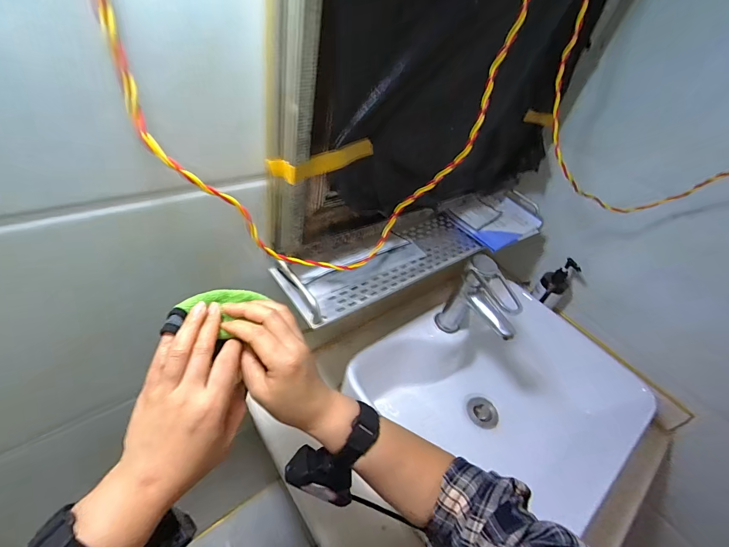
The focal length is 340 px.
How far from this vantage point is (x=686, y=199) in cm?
64.1

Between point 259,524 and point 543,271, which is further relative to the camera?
point 259,524

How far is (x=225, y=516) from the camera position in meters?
1.017

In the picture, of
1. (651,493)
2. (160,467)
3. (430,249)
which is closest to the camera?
(160,467)

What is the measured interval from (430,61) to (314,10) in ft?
0.585

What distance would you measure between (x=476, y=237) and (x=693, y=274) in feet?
1.615

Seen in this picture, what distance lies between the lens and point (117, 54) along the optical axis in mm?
237

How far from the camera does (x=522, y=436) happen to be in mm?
776

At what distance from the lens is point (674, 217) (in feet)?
2.238

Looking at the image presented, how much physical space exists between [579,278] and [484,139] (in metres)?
0.407

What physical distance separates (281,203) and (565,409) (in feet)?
2.316

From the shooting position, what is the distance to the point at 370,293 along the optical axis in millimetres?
500

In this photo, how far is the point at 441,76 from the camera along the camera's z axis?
1.381 feet

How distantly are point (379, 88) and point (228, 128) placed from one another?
6.50 inches

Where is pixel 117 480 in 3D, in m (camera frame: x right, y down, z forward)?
(-0.178, 0.150, 0.247)

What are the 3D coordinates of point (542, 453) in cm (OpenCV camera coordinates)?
(39.4, 39.8, 75.5)

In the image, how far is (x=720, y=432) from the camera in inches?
24.77

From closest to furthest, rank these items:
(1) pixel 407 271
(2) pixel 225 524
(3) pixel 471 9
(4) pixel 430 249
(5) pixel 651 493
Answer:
(3) pixel 471 9 → (1) pixel 407 271 → (4) pixel 430 249 → (5) pixel 651 493 → (2) pixel 225 524

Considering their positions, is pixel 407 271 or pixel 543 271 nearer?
pixel 407 271

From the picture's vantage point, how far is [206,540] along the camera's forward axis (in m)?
0.978

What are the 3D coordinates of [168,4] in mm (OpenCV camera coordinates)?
(-142, -195, 247)

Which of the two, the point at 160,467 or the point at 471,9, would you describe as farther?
the point at 471,9

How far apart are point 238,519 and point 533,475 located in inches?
33.38
